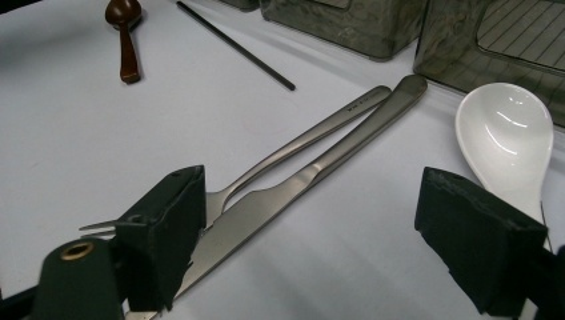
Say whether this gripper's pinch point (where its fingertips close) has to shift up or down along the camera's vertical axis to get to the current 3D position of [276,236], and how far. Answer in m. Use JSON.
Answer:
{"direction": "down", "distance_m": 0.030}

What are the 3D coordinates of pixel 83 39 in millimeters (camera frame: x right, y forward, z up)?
(-227, 328, 138)

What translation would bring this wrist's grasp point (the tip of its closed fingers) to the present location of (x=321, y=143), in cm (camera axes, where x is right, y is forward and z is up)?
(1.5, 6.2, 1.7)

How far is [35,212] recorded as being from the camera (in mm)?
169

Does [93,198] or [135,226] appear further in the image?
[93,198]

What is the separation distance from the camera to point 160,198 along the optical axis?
0.244 feet

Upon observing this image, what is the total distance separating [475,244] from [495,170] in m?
0.09

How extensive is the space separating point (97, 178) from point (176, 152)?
2.00 inches

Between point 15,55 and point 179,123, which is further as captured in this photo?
point 15,55

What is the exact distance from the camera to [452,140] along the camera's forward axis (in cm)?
16.1

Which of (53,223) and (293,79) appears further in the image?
(293,79)

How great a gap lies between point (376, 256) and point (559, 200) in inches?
3.49

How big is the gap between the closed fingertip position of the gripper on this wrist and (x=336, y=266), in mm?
44

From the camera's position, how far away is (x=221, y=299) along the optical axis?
12.3 centimetres

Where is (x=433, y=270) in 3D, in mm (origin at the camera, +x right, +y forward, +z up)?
(63, 119, -45)

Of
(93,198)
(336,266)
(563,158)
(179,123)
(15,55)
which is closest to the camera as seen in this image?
(336,266)

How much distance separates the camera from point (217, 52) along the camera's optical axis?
0.26 metres

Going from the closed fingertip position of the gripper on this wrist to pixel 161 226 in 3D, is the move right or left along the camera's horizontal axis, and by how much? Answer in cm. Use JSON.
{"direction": "left", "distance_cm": 3.7}

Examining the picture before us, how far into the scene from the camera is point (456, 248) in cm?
7.5

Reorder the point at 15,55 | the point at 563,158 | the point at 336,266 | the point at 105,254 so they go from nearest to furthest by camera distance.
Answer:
the point at 105,254 → the point at 336,266 → the point at 563,158 → the point at 15,55

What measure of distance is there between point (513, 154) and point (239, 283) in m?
0.15

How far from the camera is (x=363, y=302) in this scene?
0.12m

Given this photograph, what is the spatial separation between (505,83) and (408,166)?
0.07m

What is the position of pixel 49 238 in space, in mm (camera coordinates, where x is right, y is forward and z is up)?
(-126, 156, -42)

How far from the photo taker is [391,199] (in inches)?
5.62

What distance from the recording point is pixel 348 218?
0.14m
